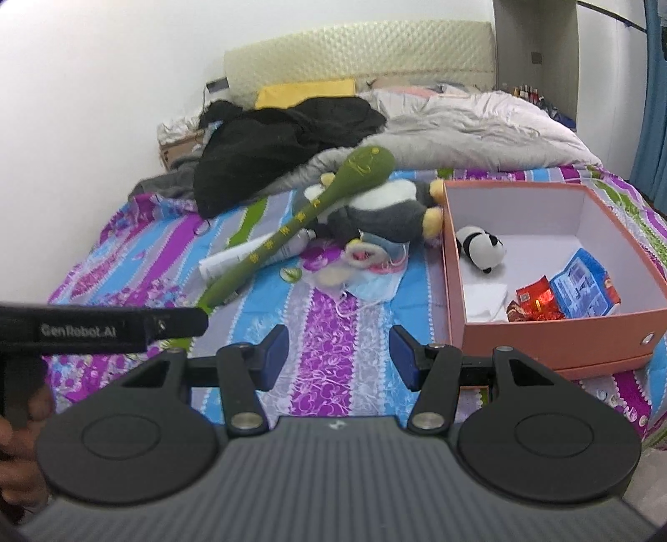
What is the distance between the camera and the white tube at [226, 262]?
554 mm or so.
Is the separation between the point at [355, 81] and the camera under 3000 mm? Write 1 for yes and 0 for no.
1
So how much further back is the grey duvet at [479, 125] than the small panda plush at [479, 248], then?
Close to 482 mm.
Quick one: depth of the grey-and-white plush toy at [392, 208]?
It's 520 mm away.
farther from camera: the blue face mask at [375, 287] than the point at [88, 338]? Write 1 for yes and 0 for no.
1
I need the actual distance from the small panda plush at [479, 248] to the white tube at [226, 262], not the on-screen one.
They're about 448 mm apart.
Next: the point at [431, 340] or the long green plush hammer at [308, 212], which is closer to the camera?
Closer: the point at [431, 340]
